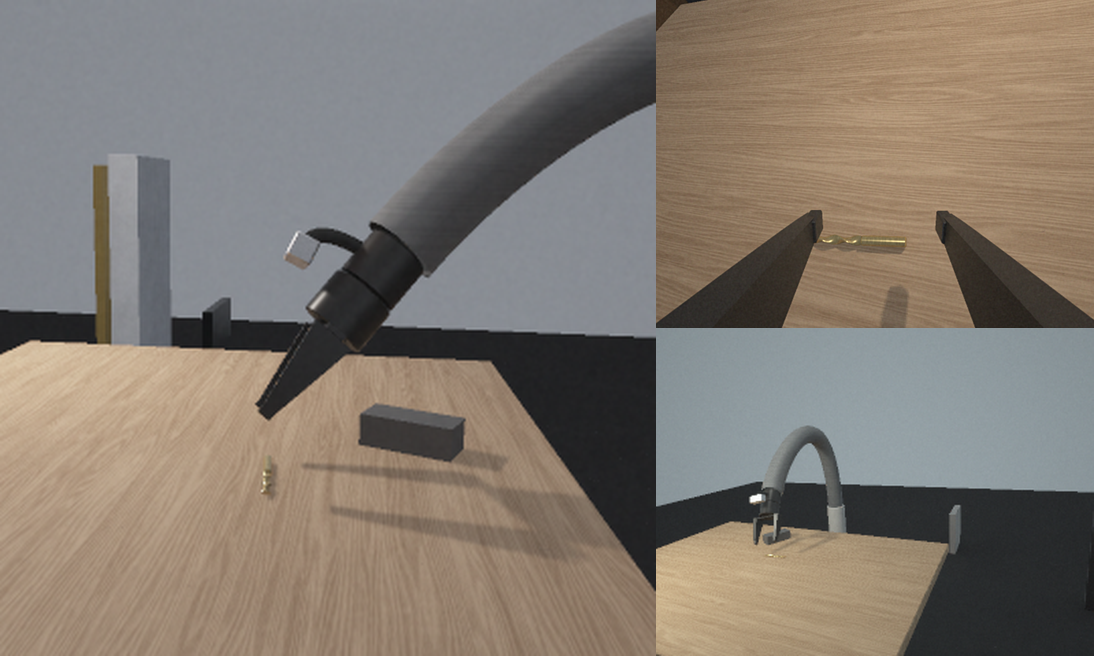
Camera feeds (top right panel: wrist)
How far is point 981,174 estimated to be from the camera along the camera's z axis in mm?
183

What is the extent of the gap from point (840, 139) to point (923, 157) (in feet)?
0.292

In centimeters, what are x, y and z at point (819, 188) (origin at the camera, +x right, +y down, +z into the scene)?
(-5.3, 2.4, 21.2)

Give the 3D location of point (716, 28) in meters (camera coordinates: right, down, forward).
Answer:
(-0.299, -0.257, 0.414)

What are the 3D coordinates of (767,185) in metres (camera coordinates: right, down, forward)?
(-0.111, 0.022, 0.228)

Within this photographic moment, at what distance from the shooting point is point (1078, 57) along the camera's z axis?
0.211 m

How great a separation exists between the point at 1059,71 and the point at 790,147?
286 mm

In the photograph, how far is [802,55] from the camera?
0.315m

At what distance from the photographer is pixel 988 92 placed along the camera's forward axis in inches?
8.55

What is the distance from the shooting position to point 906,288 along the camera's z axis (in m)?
0.160

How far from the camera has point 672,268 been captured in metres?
0.210

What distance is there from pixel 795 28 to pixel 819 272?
0.363 meters

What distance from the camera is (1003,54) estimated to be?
0.770 ft

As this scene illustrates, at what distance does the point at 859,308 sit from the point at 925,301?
0.159 feet

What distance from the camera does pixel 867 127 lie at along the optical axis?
0.232m

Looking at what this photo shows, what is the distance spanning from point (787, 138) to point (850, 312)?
0.184m

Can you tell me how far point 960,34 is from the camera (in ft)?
0.863

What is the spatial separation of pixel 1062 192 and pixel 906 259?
5.05 inches
